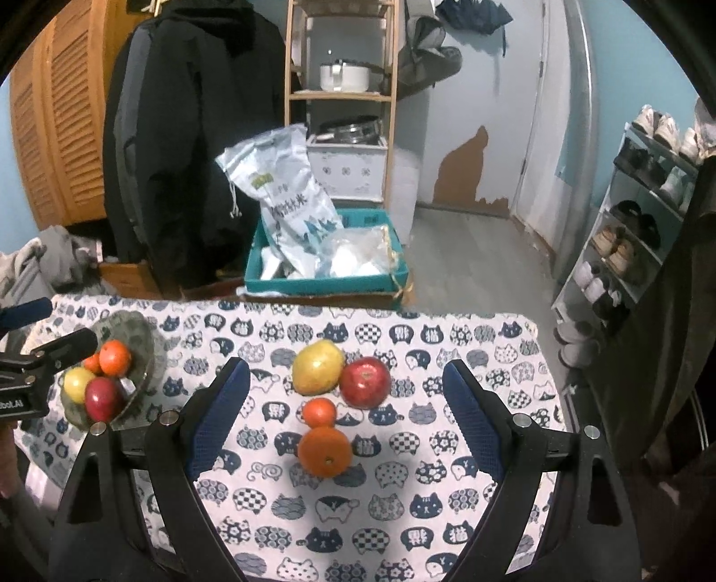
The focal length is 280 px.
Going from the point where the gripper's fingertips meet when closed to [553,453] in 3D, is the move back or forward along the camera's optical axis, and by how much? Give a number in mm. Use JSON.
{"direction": "back", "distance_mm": 73}

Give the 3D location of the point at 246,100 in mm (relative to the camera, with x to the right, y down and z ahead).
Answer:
(-251, -478, 544)

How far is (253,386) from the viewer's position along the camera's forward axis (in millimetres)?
368

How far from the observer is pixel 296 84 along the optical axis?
733 mm

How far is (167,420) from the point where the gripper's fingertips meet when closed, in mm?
85

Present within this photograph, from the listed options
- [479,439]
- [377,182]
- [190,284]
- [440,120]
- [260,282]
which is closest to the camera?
[479,439]

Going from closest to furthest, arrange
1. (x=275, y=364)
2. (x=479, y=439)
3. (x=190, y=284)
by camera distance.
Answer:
(x=479, y=439)
(x=275, y=364)
(x=190, y=284)

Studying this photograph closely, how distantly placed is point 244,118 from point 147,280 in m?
0.682

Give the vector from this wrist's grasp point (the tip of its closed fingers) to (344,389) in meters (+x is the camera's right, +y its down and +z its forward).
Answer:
(-0.003, 0.091, 0.211)

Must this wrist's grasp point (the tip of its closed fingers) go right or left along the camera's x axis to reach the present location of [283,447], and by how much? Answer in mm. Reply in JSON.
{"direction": "left", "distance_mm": 82}

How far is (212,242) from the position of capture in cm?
69.9

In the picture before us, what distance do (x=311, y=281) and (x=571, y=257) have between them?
1304 millimetres

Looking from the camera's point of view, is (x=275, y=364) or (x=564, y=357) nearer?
(x=275, y=364)

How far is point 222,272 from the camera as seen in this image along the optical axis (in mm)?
935

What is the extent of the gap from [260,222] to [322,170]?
0.740 feet

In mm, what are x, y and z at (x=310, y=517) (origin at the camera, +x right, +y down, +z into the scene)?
(-41, 261, 235)

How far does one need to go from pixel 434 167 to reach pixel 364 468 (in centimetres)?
160.0

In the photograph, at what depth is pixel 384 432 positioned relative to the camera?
1.097ft

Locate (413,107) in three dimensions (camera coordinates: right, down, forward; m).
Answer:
(0.256, -0.690, 0.860)

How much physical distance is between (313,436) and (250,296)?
37.3 cm

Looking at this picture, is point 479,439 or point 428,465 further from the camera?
point 428,465

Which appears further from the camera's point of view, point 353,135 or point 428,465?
point 353,135

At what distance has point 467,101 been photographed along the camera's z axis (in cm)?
117.3

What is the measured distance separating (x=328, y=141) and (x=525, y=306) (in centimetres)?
103.6

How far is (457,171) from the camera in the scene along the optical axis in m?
1.479

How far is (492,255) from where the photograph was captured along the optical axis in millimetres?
1310

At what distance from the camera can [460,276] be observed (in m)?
1.179
